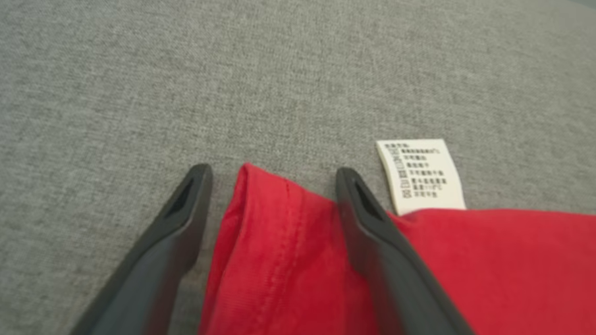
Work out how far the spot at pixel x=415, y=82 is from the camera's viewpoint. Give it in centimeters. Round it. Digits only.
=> 13
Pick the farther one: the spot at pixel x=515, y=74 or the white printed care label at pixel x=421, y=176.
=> spot at pixel x=515, y=74
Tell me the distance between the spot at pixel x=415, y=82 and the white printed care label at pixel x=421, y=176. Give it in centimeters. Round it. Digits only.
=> 4
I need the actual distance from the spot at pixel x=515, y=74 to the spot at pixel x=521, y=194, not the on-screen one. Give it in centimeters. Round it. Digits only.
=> 6
